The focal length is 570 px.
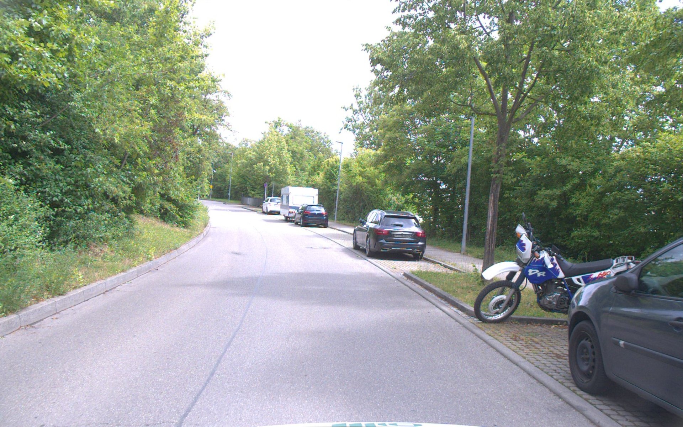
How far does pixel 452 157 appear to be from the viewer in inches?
978

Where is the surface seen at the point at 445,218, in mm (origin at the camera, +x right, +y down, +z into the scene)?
(4564, 367, 26509)

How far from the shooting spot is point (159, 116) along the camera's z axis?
1331 cm

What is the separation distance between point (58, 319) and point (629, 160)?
1473 cm

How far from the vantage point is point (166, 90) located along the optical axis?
13.6m

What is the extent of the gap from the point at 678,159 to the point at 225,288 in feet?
35.7

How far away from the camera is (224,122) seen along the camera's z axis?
26.7 m

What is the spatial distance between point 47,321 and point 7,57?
3215mm

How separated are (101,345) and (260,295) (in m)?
4.01

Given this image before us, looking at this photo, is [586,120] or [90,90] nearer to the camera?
[90,90]

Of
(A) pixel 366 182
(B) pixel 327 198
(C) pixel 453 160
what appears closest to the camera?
(C) pixel 453 160

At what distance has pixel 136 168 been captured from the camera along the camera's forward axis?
14.3m

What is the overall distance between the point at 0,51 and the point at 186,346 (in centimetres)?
381

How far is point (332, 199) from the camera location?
51289 millimetres

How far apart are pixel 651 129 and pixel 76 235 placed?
1480 cm

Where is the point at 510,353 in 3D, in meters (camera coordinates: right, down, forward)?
(1.80, 1.51, 6.34)

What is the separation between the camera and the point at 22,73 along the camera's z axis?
758 cm

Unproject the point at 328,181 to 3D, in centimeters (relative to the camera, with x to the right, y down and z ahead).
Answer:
(-161, -234, 4914)

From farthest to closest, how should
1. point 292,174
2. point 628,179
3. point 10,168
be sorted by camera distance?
1. point 292,174
2. point 628,179
3. point 10,168

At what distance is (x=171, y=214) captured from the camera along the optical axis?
24016 mm

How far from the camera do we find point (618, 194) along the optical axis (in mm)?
15253

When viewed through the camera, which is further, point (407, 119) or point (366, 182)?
point (366, 182)

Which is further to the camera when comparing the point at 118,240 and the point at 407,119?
the point at 407,119
